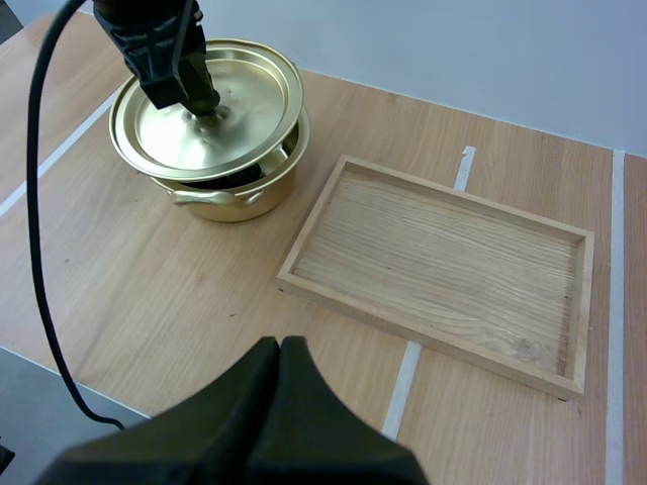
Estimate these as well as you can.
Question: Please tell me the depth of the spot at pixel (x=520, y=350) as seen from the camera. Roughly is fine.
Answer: 13 in

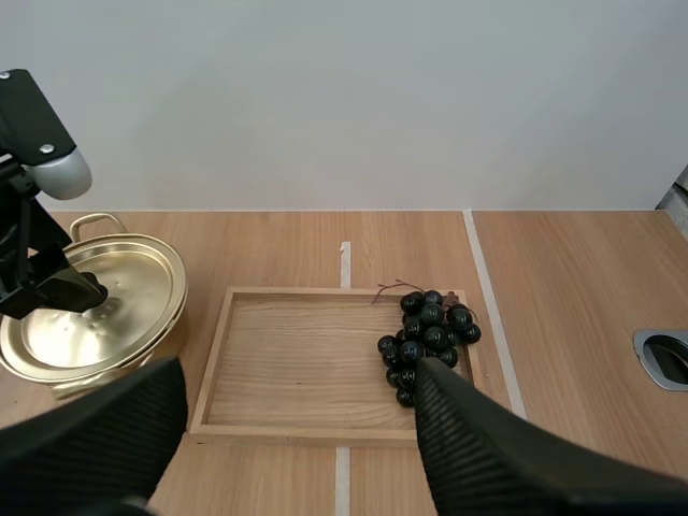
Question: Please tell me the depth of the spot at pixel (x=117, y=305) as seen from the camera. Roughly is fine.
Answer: 15 in

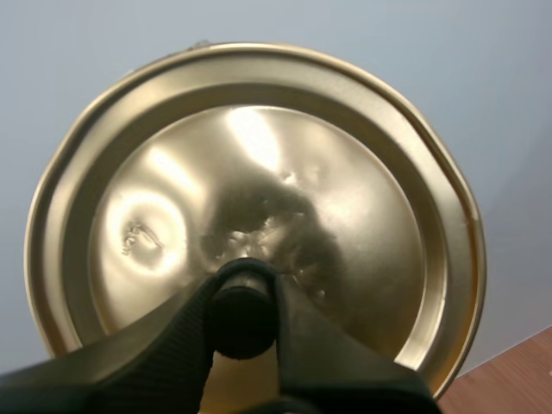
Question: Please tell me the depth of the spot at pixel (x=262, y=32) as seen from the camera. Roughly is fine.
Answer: 12 in

